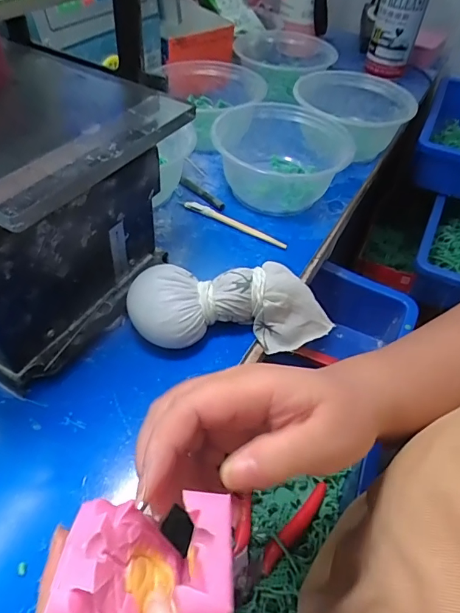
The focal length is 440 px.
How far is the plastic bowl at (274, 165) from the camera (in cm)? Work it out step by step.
Opposite edges: (212, 145), (354, 145)
Real size: about 14.6 cm
Size in the image = 354 - 212 = 142 px
Depth = focal length * real size / size in the image = 440 * 14.6 / 142 = 45.2 cm
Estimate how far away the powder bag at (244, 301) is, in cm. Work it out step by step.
Opposite edges: (128, 311), (322, 307)
Real size: about 14.4 cm
Size in the image = sqrt((322 - 128)^2 + (311 - 307)^2) = 194 px
Depth = focal length * real size / size in the image = 440 * 14.4 / 194 = 32.7 cm
